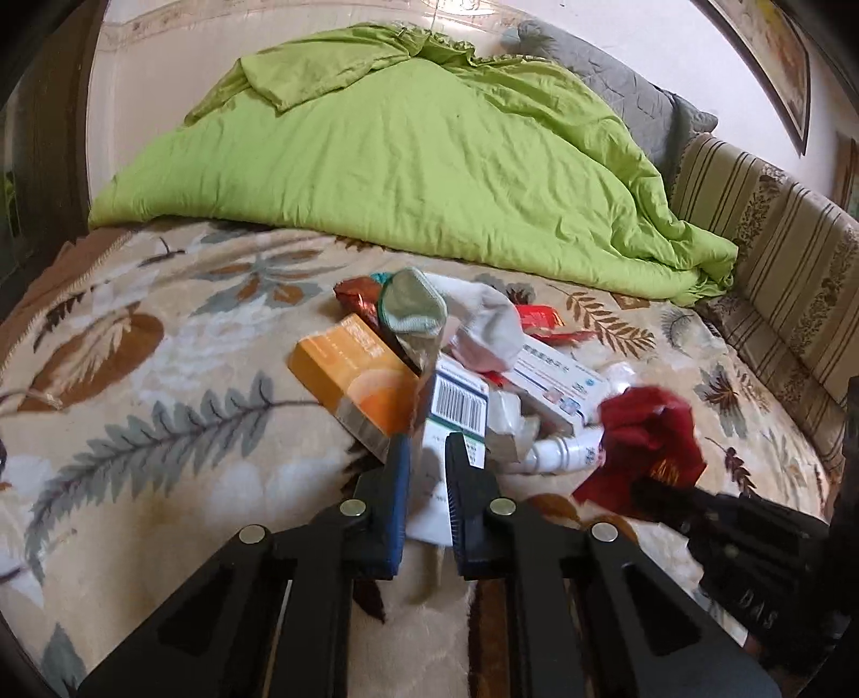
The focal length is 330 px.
Of the orange box seen at 347,366 and the green duvet seen at 389,137, the one farther from the camera is the green duvet.
The maximum extent of the barcode seen at 455,403 is roughly 0.028 metres.
